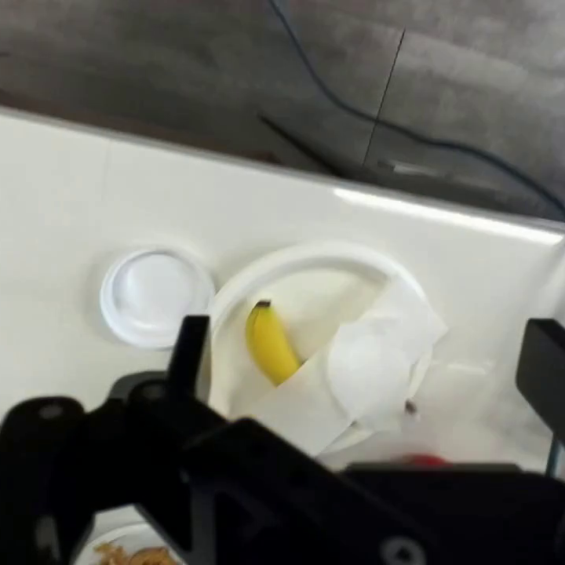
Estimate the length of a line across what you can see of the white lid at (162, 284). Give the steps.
Actual size: about 8.6 cm
Endpoints: (113, 332), (191, 258)
Apparent size = sqrt((191 - 113)^2 + (332 - 258)^2) = 108 px
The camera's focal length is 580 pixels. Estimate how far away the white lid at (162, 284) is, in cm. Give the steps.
Distance = focal length * actual size / apparent size = 580 * 8.6 / 108 = 46.2 cm
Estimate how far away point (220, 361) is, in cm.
49.0
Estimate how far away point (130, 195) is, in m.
0.435
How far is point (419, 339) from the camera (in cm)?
50.9
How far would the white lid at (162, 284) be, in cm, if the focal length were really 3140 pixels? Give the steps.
Distance = focal length * actual size / apparent size = 3140 * 8.6 / 108 = 250.0 cm
